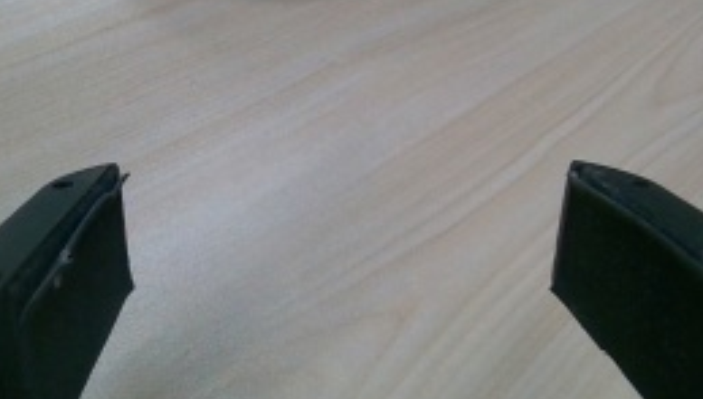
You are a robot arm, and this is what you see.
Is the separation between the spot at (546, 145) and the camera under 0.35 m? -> Yep
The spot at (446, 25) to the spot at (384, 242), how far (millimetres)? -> 96 mm
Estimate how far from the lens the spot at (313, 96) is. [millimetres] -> 188 mm
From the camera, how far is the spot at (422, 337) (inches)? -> 6.4 in
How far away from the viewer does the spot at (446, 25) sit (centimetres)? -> 22.2 cm
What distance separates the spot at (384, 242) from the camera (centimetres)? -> 17.3 cm
